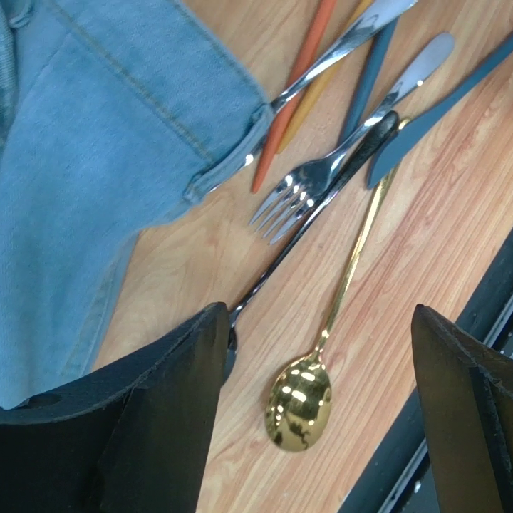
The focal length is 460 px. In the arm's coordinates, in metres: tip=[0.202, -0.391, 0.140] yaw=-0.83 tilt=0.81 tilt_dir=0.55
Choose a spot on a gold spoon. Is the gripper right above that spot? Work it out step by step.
Gold spoon: pixel (298, 400)
Spot straight below the gripper: (280, 275)
Offset right in the picture ≈ 0.008 m
Offset up in the picture ≈ -0.070 m
Picture right, in the arm's axes = (cos(yaw), sin(yaw)) = (cos(-0.83), sin(-0.83)) = (0.675, -0.738)
Picture up, in the arm's axes = (-sin(yaw), cos(yaw)) = (0.738, 0.675)
Move = offset right × picture right + offset up × picture up = 0.008 × (0.675, -0.738) + (-0.070) × (0.738, 0.675) = (-0.046, -0.053) m
New position = tip + move = (0.202, -0.391) + (-0.046, -0.053) = (0.156, -0.444) m
Length of the move = √((-0.046)² + (-0.053)²) = 0.070 m
Lined up (within 0.02 m)? 0.070 ≥ 0.02, so no
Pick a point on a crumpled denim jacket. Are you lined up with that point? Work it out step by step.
Crumpled denim jacket: pixel (21, 172)
Spot straight below the gripper: (280, 275)
Offset right in the picture ≈ -0.121 m
Offset up in the picture ≈ 0.053 m
Picture right, in the arm's axes = (cos(yaw), sin(yaw)) = (cos(-0.83), sin(-0.83)) = (0.675, -0.738)
Picture up, in the arm's axes = (-sin(yaw), cos(yaw)) = (0.738, 0.675)
Move = offset right × picture right + offset up × picture up = -0.121 × (0.675, -0.738) + 0.053 × (0.738, 0.675) = (-0.043, 0.125) m
New position = tip + move = (0.202, -0.391) + (-0.043, 0.125) = (0.159, -0.266) m
Length of the move = √((-0.043)² + 0.125²) = 0.132 m
Lined up (within 0.02 m)? 0.132 ≥ 0.02, so no
